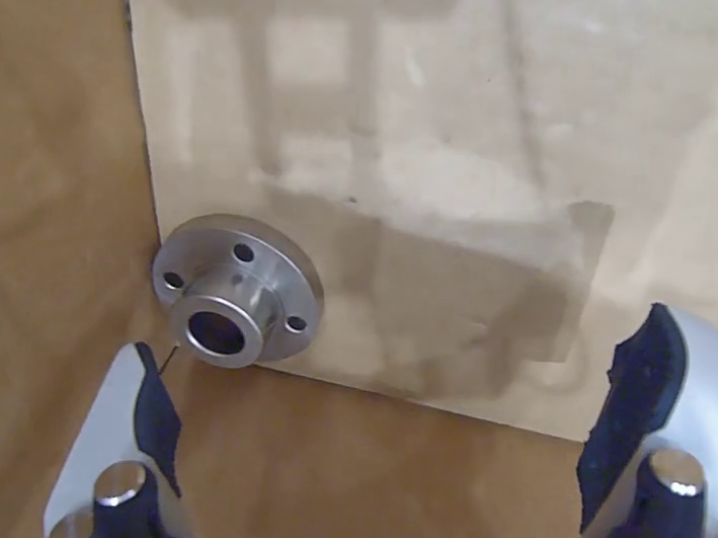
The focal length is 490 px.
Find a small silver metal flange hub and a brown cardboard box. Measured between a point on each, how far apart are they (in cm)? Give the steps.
Small silver metal flange hub: at (238, 300), depth ≈ 14.9 cm
Brown cardboard box: at (482, 56), depth ≈ 10.8 cm
Offset in the image plane ≈ 8.7 cm
Depth offset = 14.9 − 10.8 = 4.1 cm
Distance = √(offset in the image plane² + depth offset²) = √(8.7² + 4.1²) = 9.6 cm
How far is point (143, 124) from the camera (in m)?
0.14
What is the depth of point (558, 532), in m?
0.16
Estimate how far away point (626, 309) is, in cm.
14.7
